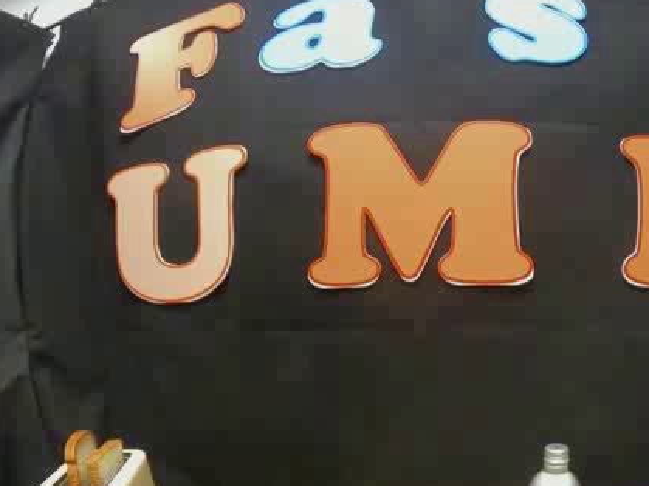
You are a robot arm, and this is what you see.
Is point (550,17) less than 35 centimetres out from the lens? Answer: no
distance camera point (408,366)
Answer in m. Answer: about 0.77 metres
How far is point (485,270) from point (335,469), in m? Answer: about 0.46 metres
